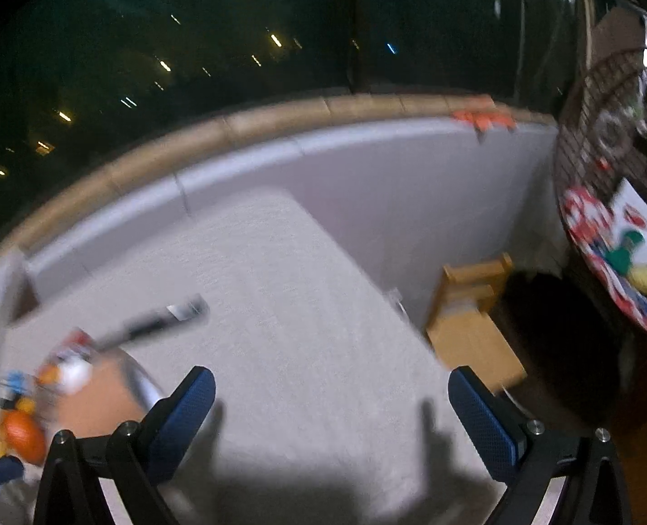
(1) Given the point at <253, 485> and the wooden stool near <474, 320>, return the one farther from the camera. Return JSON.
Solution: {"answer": "wooden stool near <474, 320>"}
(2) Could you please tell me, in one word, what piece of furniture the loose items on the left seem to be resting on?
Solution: Table
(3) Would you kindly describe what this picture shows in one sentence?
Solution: Two dark gripper fingers reach over a pale covered surface with a blurry cluster of colourful items on the left, while a small wooden chair, a curved low wall and dark windows with points of light are seen beyond.
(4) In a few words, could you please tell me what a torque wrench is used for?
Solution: Tightening bolts to a set torque
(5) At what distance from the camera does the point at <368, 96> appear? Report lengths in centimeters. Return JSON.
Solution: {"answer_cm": 50.4}
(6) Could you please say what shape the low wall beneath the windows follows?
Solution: A gentle curve
